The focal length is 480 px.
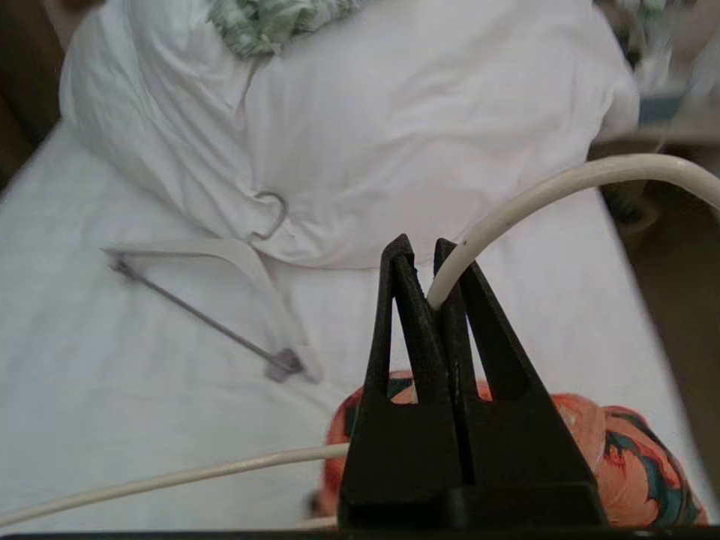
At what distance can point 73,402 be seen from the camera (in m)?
0.703

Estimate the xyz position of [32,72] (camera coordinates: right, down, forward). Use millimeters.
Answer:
(-1110, -673, 1726)

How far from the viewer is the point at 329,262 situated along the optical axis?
0.815 meters

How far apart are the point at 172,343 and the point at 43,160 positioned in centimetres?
57.5

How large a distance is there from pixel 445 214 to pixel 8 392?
69.1cm

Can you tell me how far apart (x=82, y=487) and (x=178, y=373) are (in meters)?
0.177

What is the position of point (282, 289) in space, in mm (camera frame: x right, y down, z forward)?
(-128, 31, 818)

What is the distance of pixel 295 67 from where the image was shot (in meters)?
0.721

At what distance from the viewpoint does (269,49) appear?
712 mm

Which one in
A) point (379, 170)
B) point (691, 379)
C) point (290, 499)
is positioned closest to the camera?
point (290, 499)

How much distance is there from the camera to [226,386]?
712 millimetres

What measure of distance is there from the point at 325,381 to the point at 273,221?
0.913 ft

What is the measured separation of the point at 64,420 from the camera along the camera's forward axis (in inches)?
27.05

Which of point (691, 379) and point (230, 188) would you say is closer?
point (230, 188)

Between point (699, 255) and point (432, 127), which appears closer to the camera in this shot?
point (432, 127)

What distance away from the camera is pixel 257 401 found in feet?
2.282

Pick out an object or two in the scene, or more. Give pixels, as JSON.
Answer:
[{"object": "hanger", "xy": [571, 184]}]

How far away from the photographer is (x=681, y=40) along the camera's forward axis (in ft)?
4.369
